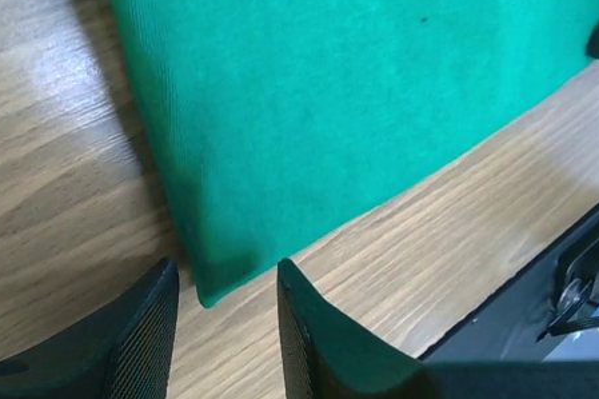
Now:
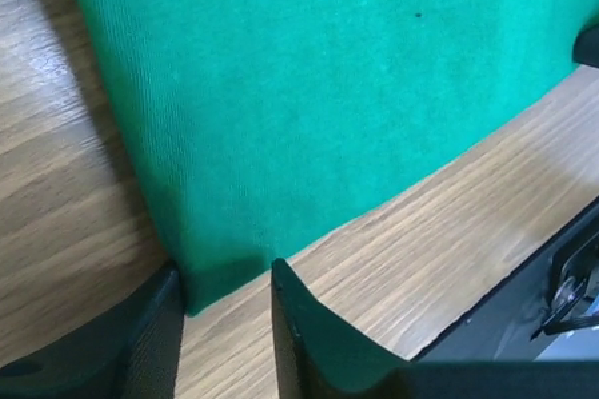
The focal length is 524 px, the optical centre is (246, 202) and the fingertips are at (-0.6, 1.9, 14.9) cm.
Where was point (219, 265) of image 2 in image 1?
[235, 256]
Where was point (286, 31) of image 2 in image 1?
[300, 34]
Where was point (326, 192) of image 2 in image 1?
[336, 188]
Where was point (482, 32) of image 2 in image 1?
[484, 36]
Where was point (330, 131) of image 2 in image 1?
[341, 129]
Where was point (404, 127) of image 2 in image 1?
[412, 126]
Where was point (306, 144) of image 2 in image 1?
[318, 141]
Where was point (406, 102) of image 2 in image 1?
[413, 102]
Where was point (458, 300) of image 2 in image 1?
[464, 300]
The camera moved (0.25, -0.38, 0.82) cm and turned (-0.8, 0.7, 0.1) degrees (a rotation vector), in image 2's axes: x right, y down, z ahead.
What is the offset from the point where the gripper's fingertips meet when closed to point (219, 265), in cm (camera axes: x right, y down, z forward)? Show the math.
Match in image 1: (235, 256)
Lens distortion: small
With the camera's turn undone = (235, 256) rotated by (0.8, -0.7, -0.1) degrees = (229, 249)
Disparity in y = 249 − 265 = -16 px
Pixels from centre = 249 − 202 = 47 px
Depth = (focal length × move down − pixels from centre × move ahead) / disparity = (524 × (-0.38) − 47 × 0.82) / (-16) = (-199.12 − 38.54) / (-16) = -237.66 / (-16) = 14.9 cm
Right of the camera = (x − centre x) × depth / focal length = (219 − 246) × 14.9 / 524 = -0.8 cm
Down from the camera = (y − centre y) × depth / focal length = (265 − 202) × 14.9 / 524 = 1.8 cm
From the fingertips = (right, down, depth) − fingertips = (-0.8, 1.8, 14.9) − (-0.6, 1.9, 14.9) = (-0.2, -0.1, 0.0) cm
Would closing now pinch that exact spot? yes
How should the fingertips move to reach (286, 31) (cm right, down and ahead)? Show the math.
Match in image 1: (300, 34)
Lens distortion: small
With the camera's turn undone = (300, 34) rotated by (0.8, -0.7, -0.1) degrees = (293, 26)
Disparity in x = 293 − 286 = 7 px, too small to triangulate
Depth by eye ≈ 13.0 cm
Right of the camera = (x − centre x) × depth / focal length = (286 − 246) × 13.0 / 524 = 1.0 cm
Down from the camera = (y − centre y) × depth / focal length = (31 − 202) × 13.0 / 524 = -4.2 cm
From the fingertips = (right, down, depth) − fingertips = (1.0, -4.2, 13.0) − (-0.6, 1.9, 14.9) = (1.6, -6.1, -1.9) cm
Would closing now pinch that exact spot? no
